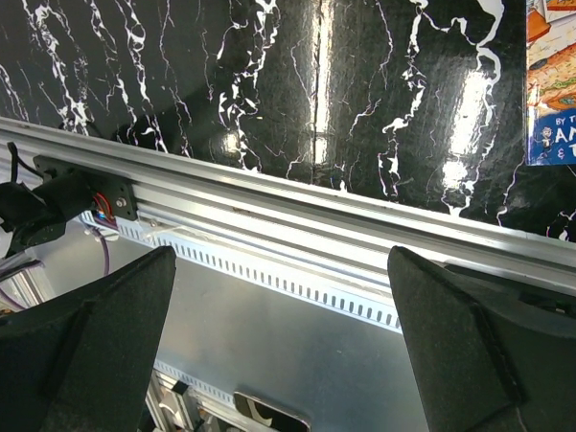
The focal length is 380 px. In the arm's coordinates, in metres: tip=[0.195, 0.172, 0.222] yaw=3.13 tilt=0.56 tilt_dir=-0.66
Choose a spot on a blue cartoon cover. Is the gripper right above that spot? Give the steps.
Blue cartoon cover: pixel (556, 29)
Where the gripper would land: (397, 109)
Offset right in the image ≈ 0.091 m
Offset up in the image ≈ 0.068 m
Image right, in the arm's axes = (cos(yaw), sin(yaw)) = (cos(3.13), sin(3.13)) = (-1.000, 0.012)
Image up, in the arm's axes = (-sin(yaw), cos(yaw)) = (-0.012, -1.000)
Move = offset right · image right + offset up · image up = 0.091 · (-1.000, 0.012) + 0.068 · (-0.012, -1.000) = (-0.092, -0.067) m
Target = tip + move = (0.195, 0.172) + (-0.092, -0.067) = (0.103, 0.105) m
Distance to move = √((-0.092)² + (-0.067)²) = 0.114 m
Lined up (within 0.02 m)? 0.114 ≥ 0.02, so no
